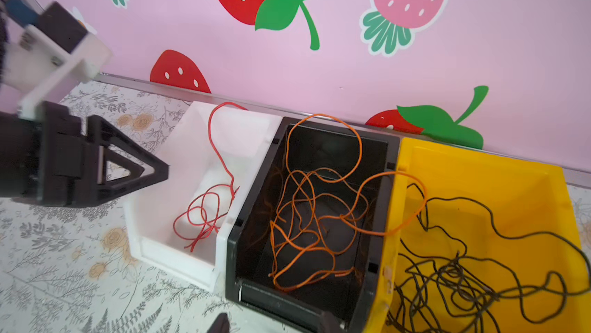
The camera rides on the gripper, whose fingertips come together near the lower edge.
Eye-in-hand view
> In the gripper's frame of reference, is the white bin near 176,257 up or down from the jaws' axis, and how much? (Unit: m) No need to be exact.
You'd move 0.07 metres down.
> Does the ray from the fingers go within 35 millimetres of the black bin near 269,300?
Nope.
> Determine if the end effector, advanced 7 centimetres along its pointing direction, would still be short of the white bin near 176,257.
Yep.
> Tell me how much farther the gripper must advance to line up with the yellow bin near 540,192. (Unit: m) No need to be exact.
Roughly 0.11 metres ahead of the tips.
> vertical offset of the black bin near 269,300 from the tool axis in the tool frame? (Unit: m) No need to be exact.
It's 0.09 metres down.
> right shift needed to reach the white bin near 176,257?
Nope.
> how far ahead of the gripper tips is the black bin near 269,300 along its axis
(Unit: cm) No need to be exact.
About 8 centimetres along the axis.
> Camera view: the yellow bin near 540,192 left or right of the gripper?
Looks like right.
